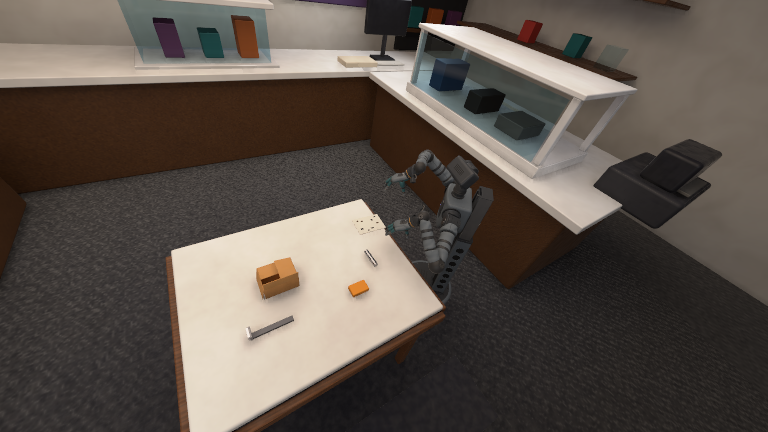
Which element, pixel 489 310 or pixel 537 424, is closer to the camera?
pixel 537 424

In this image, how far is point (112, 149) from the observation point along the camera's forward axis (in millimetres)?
2594

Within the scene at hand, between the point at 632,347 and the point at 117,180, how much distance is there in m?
5.136

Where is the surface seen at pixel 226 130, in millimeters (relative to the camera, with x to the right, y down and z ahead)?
(-1759, -955, 3013)

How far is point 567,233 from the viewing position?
2166mm

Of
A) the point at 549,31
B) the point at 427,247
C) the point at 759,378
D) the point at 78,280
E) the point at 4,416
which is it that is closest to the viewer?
the point at 427,247

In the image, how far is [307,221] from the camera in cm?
164.4

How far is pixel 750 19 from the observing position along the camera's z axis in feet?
8.441

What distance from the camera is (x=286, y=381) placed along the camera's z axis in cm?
104.1

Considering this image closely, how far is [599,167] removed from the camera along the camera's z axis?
2422mm

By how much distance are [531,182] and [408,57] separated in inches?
120.95

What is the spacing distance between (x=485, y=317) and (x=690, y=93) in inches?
136.14

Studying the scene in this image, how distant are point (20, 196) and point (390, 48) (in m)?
5.008

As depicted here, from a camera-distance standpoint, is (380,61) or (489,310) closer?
(489,310)

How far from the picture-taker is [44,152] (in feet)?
7.743

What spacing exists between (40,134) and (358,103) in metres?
3.018

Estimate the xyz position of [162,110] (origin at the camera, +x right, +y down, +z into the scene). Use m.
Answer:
(-2.132, -1.015, 2.597)

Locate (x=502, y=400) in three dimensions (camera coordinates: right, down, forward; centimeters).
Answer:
(82.6, 128.6, 188.0)

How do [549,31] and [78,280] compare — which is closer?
[78,280]

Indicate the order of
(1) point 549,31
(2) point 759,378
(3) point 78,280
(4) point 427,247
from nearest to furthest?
(4) point 427,247 → (3) point 78,280 → (2) point 759,378 → (1) point 549,31

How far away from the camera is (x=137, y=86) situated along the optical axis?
2.392m

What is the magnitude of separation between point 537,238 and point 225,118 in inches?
129.30

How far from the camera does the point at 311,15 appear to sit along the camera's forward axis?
152.02 inches
